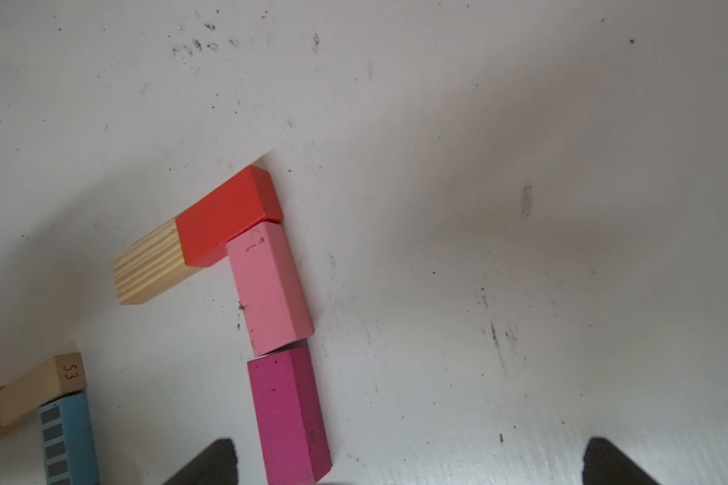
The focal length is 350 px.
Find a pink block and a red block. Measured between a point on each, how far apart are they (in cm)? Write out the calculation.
Pink block: pixel (284, 389), depth ≈ 17.9 cm
Red block: pixel (242, 202), depth ≈ 19.2 cm
Difference in the image plane ≈ 9.5 cm
Depth difference = 19.2 - 17.9 = 1.3 cm
Distance = √(difference in the image plane² + depth difference²) = √(9.5² + 1.3²) = 9.6 cm
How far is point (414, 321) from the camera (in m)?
0.177
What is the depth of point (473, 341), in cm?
16.7
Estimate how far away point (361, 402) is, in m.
0.183
